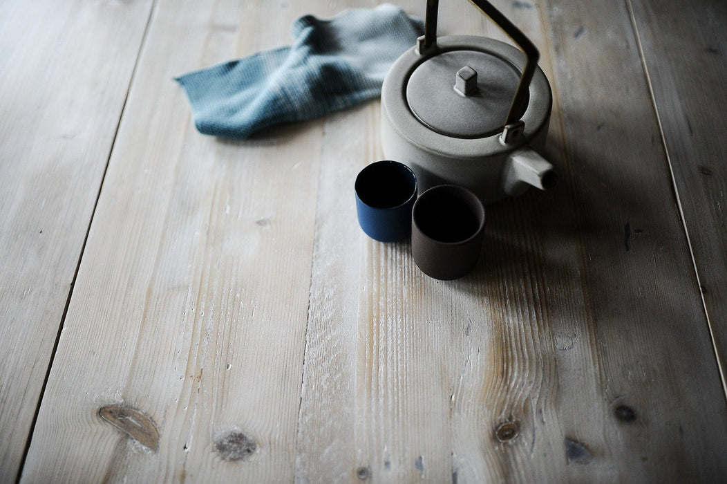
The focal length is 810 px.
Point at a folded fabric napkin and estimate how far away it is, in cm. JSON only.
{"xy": [303, 72], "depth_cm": 84.6}
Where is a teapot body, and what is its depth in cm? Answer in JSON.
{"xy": [465, 149], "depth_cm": 68.3}
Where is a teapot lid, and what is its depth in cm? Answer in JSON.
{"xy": [464, 93], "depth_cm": 70.6}
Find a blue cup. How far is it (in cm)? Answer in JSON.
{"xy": [385, 200], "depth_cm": 75.5}
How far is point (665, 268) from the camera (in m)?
0.728
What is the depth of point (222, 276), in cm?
75.1
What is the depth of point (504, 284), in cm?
73.1
